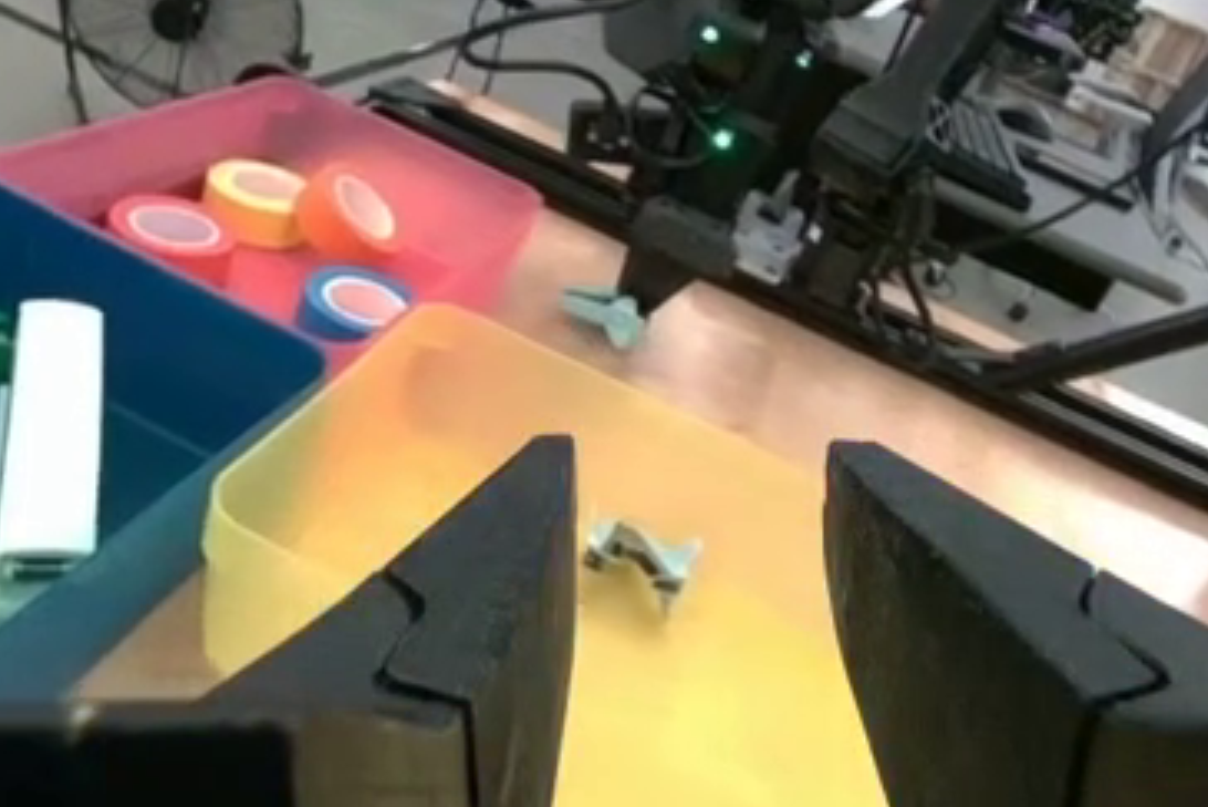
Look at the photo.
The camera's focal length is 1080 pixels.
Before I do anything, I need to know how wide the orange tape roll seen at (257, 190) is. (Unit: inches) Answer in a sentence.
The true width of the orange tape roll seen at (257, 190) is 1.9 in.
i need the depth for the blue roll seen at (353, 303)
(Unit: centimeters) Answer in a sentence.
The depth of the blue roll seen at (353, 303) is 53.6 cm.
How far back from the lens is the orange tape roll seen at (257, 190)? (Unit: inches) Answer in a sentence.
The camera is separated from the orange tape roll seen at (257, 190) by 23.8 in.
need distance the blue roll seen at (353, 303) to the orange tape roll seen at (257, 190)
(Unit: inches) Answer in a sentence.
The Euclidean distance from the blue roll seen at (353, 303) to the orange tape roll seen at (257, 190) measures 4.6 in.
